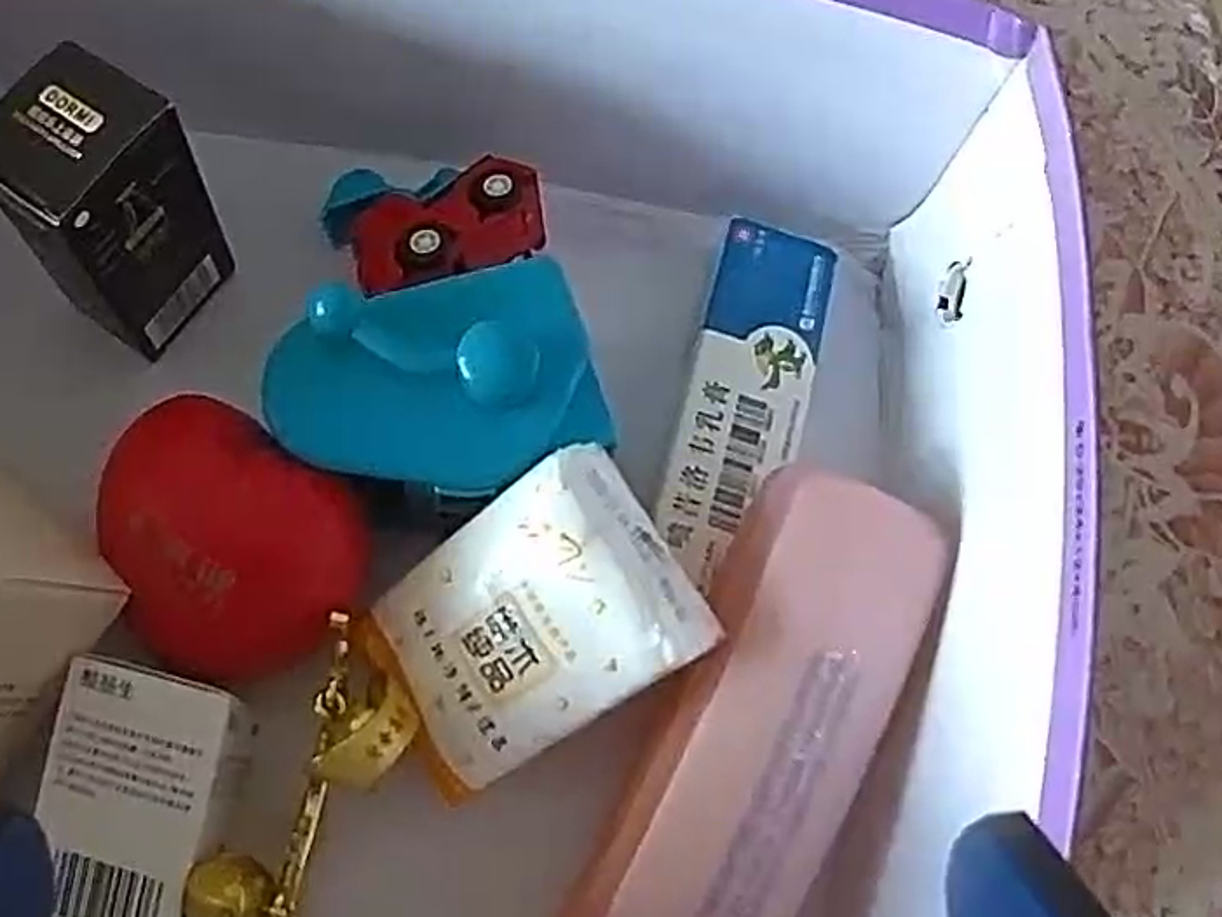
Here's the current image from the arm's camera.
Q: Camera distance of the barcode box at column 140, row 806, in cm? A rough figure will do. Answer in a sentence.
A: Along the camera's viewing axis, the barcode box at column 140, row 806 is 22 centimetres out.
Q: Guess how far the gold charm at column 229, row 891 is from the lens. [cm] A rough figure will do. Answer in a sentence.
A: The range from the camera to the gold charm at column 229, row 891 is 22 centimetres.
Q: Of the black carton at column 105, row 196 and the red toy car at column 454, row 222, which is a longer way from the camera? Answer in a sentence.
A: Of the black carton at column 105, row 196 and the red toy car at column 454, row 222, the one farther from the camera is the red toy car.
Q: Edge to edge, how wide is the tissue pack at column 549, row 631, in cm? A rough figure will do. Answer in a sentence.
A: Side to side, the width of the tissue pack at column 549, row 631 is about 7 centimetres.
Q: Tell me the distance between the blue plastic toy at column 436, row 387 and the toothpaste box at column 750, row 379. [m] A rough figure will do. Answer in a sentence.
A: The vector from the blue plastic toy at column 436, row 387 to the toothpaste box at column 750, row 379 has a length of 0.09 metres.
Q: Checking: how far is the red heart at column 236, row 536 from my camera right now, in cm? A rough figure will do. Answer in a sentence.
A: In camera coordinates, the red heart at column 236, row 536 has a depth of 23 centimetres.
